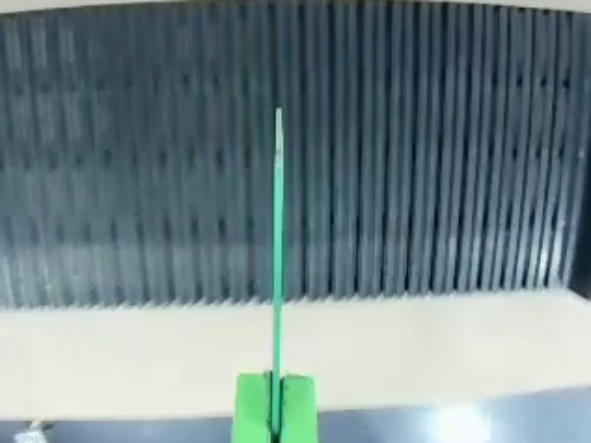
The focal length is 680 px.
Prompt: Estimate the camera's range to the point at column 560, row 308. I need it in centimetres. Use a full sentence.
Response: The point at column 560, row 308 sits 44.8 cm from the camera.

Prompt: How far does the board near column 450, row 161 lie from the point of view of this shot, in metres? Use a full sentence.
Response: The camera is separated from the board near column 450, row 161 by 0.383 m.

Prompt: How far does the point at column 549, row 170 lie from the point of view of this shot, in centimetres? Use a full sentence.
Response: From the lens, the point at column 549, row 170 is about 39.2 cm away.

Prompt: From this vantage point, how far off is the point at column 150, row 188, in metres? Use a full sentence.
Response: The point at column 150, row 188 lies at roughly 0.373 m from the camera.

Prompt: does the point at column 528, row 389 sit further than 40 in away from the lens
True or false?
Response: False.

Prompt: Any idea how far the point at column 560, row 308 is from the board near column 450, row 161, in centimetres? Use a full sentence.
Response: The real-world distance between the point at column 560, row 308 and the board near column 450, row 161 is approximately 15.2 cm.

